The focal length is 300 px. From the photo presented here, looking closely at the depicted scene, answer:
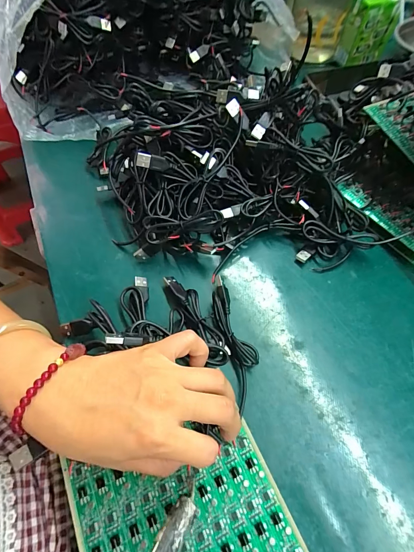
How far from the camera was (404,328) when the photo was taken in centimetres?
29.3

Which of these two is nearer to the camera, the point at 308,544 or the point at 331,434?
the point at 308,544

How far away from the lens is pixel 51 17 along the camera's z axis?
386 mm

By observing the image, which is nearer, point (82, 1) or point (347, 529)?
point (347, 529)

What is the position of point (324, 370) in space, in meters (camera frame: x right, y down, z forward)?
(0.107, 0.086, 0.272)

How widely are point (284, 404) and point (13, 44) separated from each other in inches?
17.66

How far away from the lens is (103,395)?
190mm

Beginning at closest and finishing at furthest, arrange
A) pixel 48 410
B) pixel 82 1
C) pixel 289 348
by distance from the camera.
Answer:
pixel 48 410, pixel 289 348, pixel 82 1

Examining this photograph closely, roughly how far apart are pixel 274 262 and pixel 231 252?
1.88 inches

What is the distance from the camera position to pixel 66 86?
17.12 inches

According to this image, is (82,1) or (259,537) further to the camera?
(82,1)

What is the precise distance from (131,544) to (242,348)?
0.530ft

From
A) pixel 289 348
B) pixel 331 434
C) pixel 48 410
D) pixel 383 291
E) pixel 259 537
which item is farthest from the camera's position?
pixel 383 291

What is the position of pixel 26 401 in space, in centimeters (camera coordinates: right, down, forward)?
(-11.3, 7.8, 18.7)

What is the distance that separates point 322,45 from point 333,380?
0.58 meters

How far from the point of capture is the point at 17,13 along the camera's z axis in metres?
0.31

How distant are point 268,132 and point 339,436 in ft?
0.99

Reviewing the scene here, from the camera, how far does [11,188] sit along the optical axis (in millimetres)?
1378

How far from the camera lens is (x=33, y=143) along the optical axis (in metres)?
0.40

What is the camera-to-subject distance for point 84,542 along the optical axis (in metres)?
0.21

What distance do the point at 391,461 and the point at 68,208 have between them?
0.41 metres

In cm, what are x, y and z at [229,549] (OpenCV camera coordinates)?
(1.6, 19.1, 20.7)

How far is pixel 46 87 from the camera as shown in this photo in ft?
1.40
